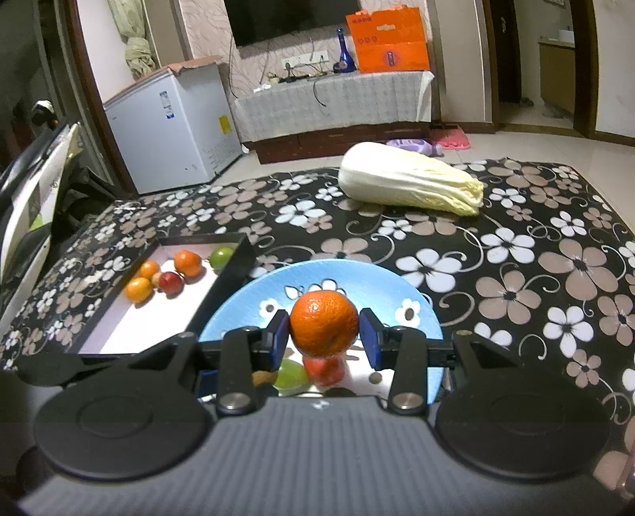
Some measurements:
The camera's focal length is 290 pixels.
Query: Which is further into the scene, the green fruit located at <291, 376> or the shallow black-walled box located at <242, 254>?
Result: the shallow black-walled box
Query: Which is further into the scene, the napa cabbage located at <408, 181> or the orange mandarin located at <324, 322>?
Result: the napa cabbage
Query: Which is further into the scene, the red fruit located at <324, 371> or the flowered tabletop located at <535, 254>?
Result: the flowered tabletop
Query: Which is further into the scene, pixel <158, 274> or pixel <224, 154>?
Result: pixel <224, 154>
